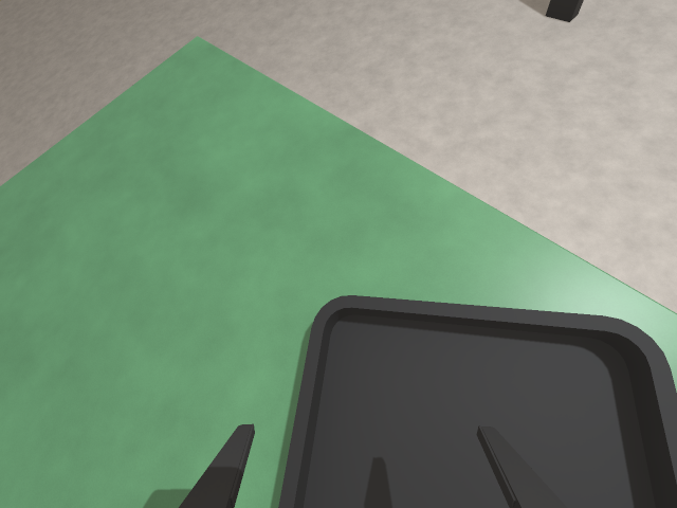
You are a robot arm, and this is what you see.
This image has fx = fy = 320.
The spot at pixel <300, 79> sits 54.2 inches from the camera.
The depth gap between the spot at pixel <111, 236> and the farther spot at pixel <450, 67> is 36.1 inches.
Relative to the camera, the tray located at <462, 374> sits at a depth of 7.2 inches.
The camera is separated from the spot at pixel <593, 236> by 32.9 inches.
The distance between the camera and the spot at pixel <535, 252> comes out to 8.1 inches.
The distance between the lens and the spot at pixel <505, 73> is 44.8 inches.
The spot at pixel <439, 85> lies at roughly 46.6 inches from the camera.
